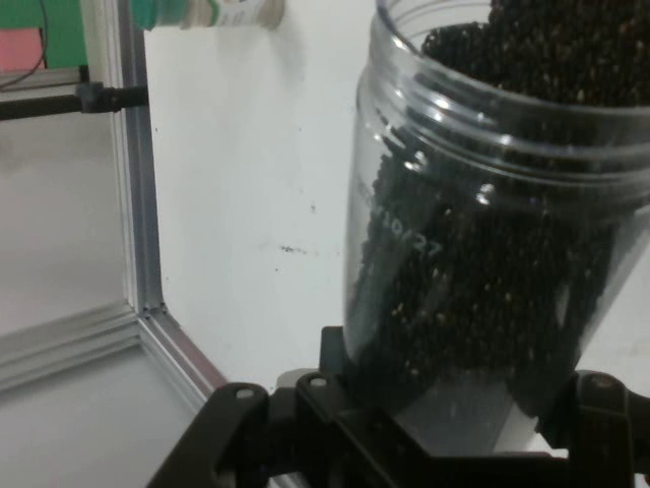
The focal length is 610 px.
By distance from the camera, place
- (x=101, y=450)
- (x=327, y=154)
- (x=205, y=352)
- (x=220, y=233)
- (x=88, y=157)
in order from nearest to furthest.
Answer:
(x=327, y=154) → (x=220, y=233) → (x=205, y=352) → (x=101, y=450) → (x=88, y=157)

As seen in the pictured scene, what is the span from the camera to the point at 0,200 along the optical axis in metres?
1.473

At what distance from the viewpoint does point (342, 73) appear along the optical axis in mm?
421

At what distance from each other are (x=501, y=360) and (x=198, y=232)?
0.579 m

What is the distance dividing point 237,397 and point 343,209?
13.10 inches

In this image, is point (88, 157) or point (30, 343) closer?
point (30, 343)

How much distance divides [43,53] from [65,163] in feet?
2.849

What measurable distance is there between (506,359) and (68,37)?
262.3cm

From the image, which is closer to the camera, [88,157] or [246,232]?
[246,232]

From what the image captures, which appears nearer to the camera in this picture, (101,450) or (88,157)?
(101,450)

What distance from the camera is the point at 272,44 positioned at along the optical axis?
47.8 cm

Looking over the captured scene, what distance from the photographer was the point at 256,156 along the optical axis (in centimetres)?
53.7

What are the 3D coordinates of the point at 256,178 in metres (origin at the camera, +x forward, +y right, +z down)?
(0.547, -0.061, -0.058)

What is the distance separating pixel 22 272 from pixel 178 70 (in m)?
0.807

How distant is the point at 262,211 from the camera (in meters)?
0.553

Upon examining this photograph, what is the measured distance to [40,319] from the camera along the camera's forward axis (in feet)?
3.687

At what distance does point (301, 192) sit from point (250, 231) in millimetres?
104

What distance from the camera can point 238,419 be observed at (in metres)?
0.120

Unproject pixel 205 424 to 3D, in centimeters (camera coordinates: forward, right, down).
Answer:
(11.8, -2.3, 3.5)

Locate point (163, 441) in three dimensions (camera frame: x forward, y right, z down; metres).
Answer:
(0.874, -0.229, 0.280)

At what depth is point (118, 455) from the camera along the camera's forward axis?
0.847 metres

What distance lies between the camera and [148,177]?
0.948m

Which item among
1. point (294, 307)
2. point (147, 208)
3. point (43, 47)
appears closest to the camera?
point (294, 307)
